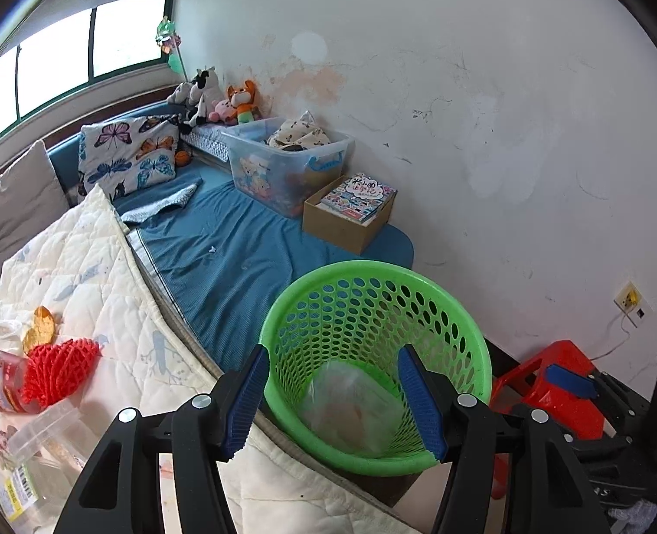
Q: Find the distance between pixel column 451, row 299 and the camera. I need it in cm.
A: It's 33.0 centimeters away.
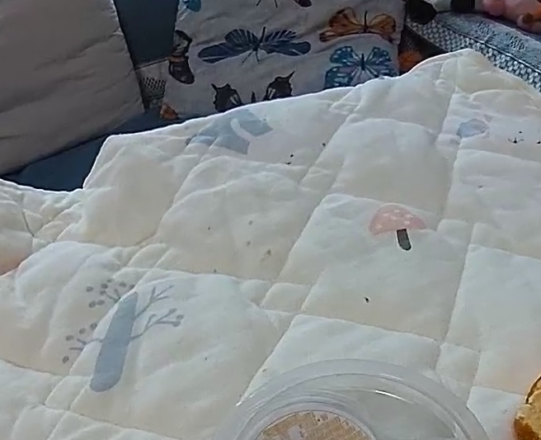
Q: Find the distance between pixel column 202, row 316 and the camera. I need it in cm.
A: It's 19.5 centimeters away.
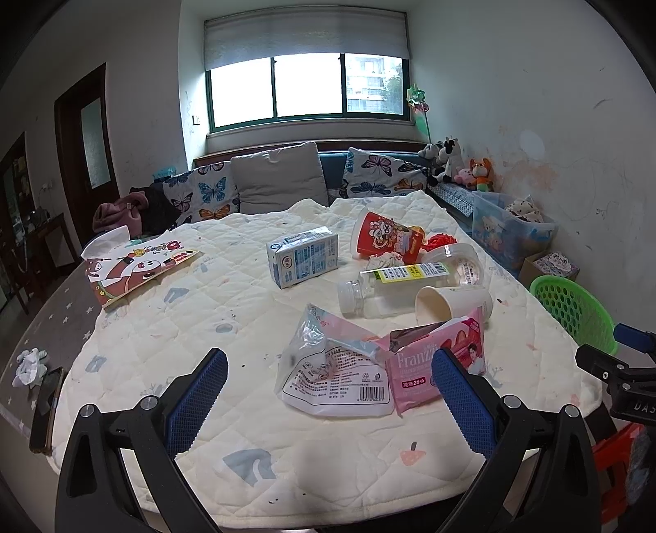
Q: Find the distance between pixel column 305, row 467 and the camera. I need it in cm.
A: It's 17.0 centimeters away.
